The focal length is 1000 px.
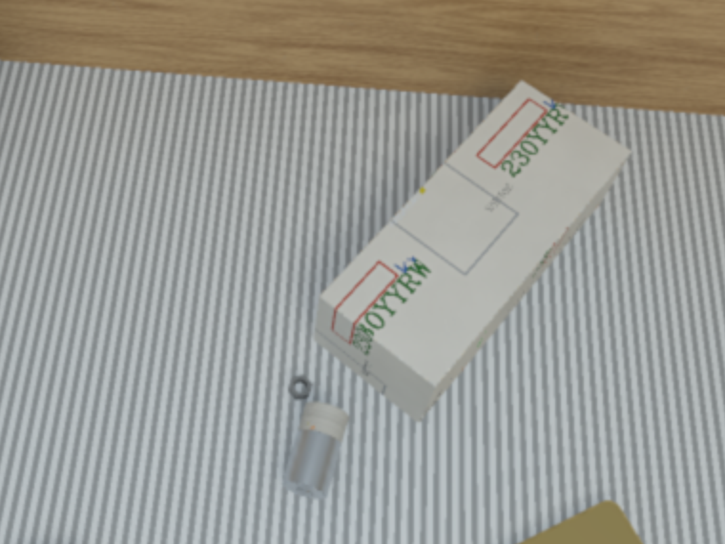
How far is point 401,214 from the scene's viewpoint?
0.739 metres

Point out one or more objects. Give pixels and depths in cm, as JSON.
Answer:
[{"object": "battery", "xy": [315, 451], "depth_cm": 70.3}, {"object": "box", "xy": [466, 249], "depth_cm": 73.1}]

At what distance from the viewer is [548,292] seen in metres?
0.813

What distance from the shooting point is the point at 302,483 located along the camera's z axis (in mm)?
692

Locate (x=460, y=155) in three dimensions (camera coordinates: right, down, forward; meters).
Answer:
(0.074, -0.088, 0.766)

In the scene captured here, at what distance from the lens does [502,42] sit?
32.55 inches

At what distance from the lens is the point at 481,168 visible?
76.3 centimetres

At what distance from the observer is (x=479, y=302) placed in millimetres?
713

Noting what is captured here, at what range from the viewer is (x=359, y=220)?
82.6 centimetres

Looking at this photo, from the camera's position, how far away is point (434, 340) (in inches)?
27.42
